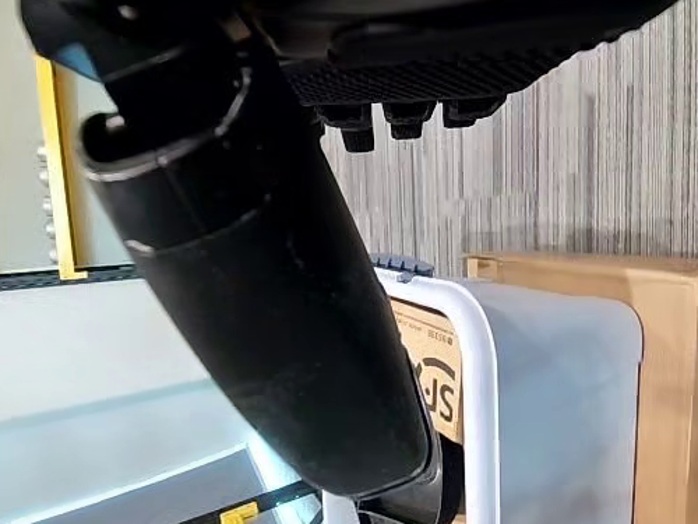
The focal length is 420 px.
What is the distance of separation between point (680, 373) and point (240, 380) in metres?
0.582

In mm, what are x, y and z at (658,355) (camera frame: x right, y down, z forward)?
(371, 112, 495)

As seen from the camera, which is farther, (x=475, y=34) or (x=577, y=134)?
(x=577, y=134)

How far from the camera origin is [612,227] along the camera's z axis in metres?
0.719

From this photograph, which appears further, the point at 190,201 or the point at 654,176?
the point at 654,176

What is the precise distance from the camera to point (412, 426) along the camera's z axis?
94 mm

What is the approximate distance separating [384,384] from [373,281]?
2.1 centimetres

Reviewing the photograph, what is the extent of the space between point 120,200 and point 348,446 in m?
0.062

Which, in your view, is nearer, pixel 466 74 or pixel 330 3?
pixel 330 3

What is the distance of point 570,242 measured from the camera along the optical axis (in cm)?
79.8

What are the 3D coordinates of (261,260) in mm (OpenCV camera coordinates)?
(-13, 0, 64)

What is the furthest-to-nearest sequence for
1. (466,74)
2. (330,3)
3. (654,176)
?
(654,176) → (466,74) → (330,3)

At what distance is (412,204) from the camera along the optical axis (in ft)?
4.271

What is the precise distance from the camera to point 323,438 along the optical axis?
0.274 feet

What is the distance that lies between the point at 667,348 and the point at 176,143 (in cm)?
59.9

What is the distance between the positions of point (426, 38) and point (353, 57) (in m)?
0.012

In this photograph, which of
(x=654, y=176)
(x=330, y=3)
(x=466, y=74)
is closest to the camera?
(x=330, y=3)

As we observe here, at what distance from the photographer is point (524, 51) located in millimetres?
63

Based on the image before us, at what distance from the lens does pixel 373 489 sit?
9.6cm

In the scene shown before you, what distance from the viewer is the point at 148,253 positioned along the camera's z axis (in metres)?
0.062

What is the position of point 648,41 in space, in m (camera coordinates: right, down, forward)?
(0.471, -0.348, 0.639)

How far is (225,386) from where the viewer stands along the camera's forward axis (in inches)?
3.04
